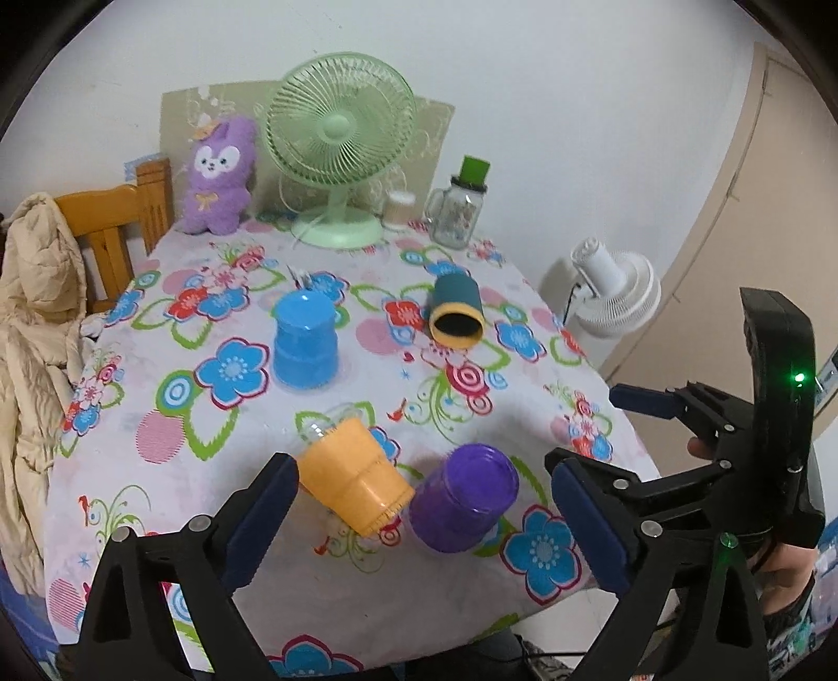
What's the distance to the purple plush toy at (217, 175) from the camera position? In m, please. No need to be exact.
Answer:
0.39 m
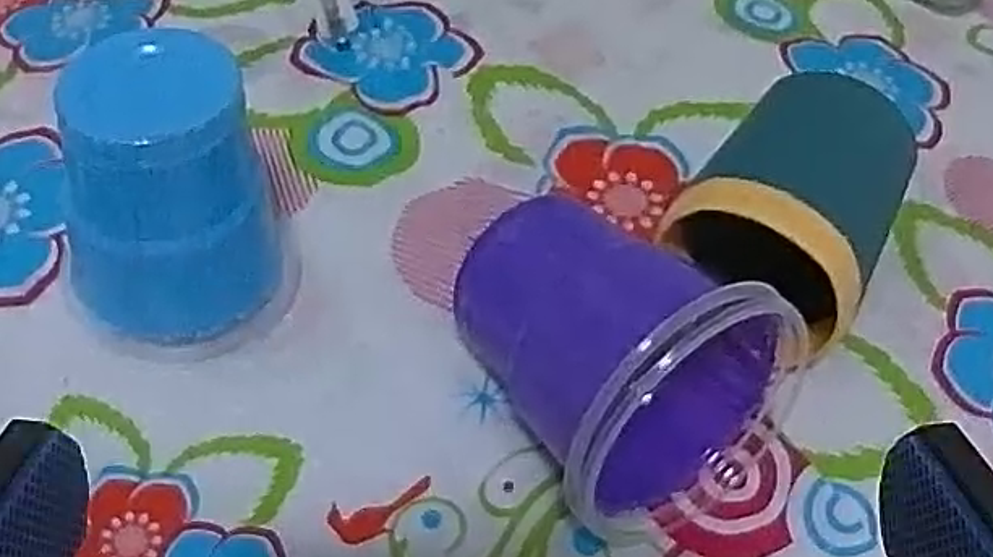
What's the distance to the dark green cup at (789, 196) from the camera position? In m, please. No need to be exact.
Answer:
0.28 m
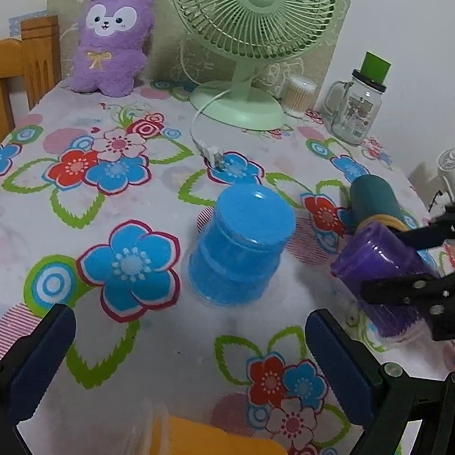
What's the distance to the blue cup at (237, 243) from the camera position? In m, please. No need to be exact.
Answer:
0.16 m
